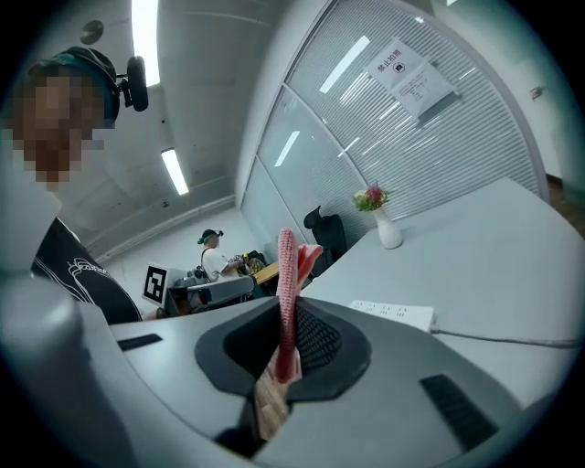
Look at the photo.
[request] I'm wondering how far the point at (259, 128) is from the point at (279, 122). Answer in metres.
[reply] About 0.46 meters.
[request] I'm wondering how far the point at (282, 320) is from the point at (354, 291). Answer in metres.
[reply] About 0.48 meters.
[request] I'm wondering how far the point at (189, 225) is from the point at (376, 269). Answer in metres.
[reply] About 4.43 meters.
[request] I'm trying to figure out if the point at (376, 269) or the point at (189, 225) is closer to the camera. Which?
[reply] It's the point at (376, 269).
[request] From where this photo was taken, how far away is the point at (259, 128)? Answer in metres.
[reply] About 1.71 meters.
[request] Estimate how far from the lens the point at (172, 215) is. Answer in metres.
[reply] About 3.16 meters.
